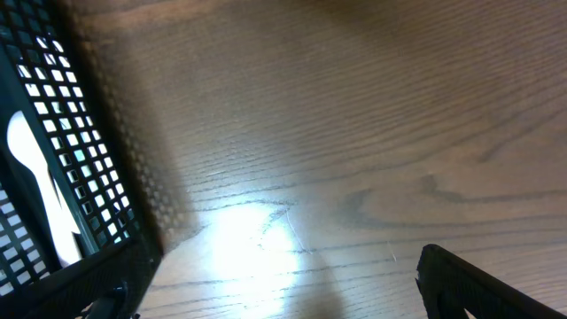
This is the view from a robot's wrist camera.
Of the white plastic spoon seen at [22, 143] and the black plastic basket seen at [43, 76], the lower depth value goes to the black plastic basket.
